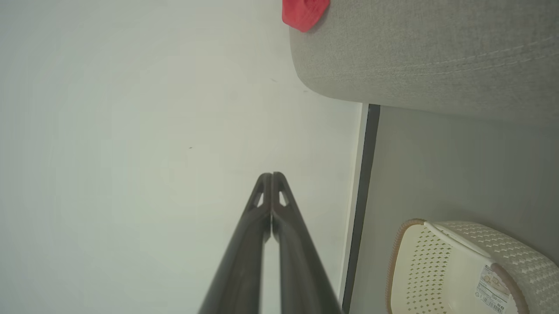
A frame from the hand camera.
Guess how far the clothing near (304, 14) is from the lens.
11.1 in.
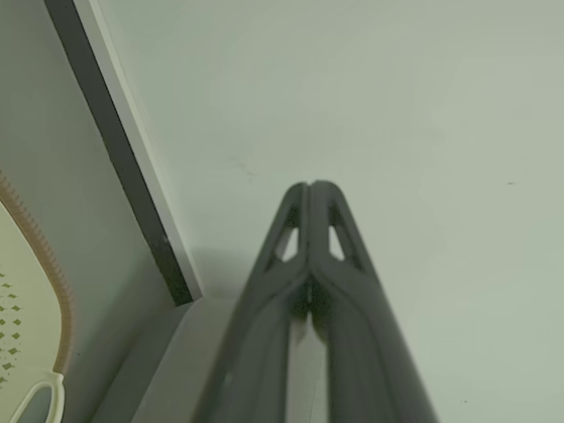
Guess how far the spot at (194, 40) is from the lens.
18.8 in.
